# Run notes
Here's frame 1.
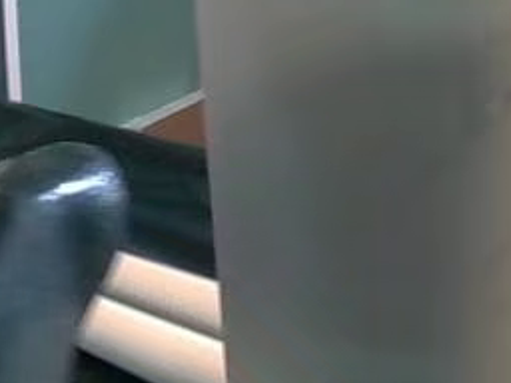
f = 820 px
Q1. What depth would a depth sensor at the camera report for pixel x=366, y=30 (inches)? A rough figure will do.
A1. About 2 inches from the camera.

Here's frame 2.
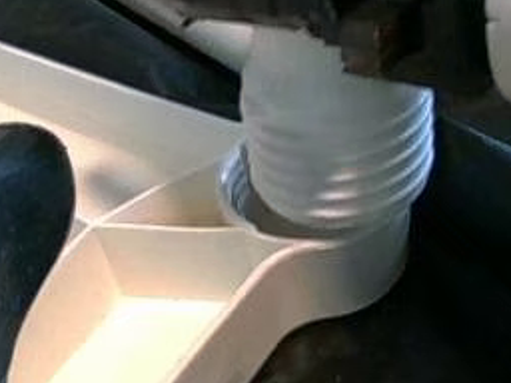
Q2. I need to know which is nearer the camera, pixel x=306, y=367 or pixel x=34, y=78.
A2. Pixel x=306, y=367 is nearer the lens.

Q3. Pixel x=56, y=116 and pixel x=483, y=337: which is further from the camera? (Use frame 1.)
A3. My answer is pixel x=56, y=116.

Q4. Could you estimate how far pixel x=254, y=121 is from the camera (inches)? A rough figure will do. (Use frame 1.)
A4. I'd say 3 inches.

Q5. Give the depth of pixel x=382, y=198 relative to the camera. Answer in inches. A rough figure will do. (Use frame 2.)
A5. Around 8 inches.

